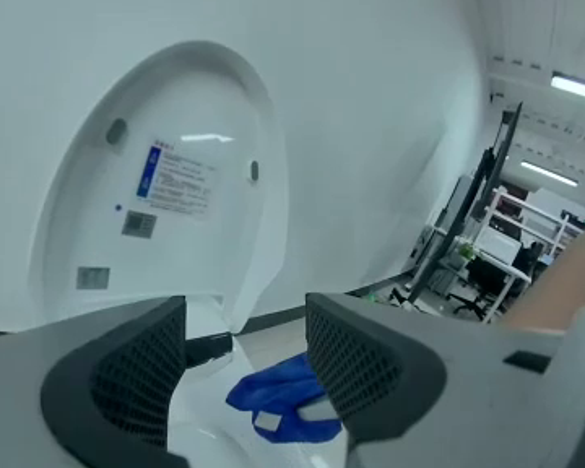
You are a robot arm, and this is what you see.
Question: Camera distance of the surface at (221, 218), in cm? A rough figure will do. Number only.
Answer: 47

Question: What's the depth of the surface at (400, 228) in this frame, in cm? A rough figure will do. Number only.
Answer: 193

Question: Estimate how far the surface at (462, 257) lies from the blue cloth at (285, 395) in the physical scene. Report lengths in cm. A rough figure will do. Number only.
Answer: 208

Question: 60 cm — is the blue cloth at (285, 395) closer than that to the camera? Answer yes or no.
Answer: yes

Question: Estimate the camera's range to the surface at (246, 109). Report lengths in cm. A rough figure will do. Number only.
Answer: 41

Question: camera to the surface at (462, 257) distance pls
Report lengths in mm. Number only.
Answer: 1881

